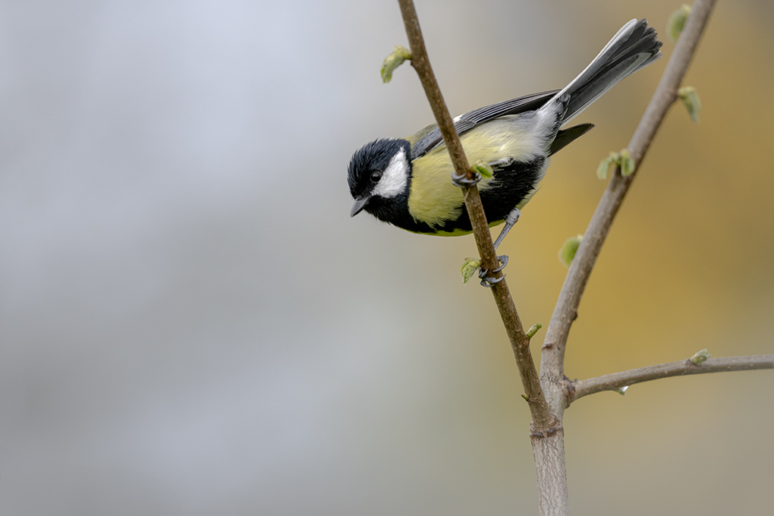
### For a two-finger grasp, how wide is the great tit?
Looks like 43 mm.

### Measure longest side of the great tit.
close to 128 mm

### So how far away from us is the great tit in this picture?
Roughly 312 mm.

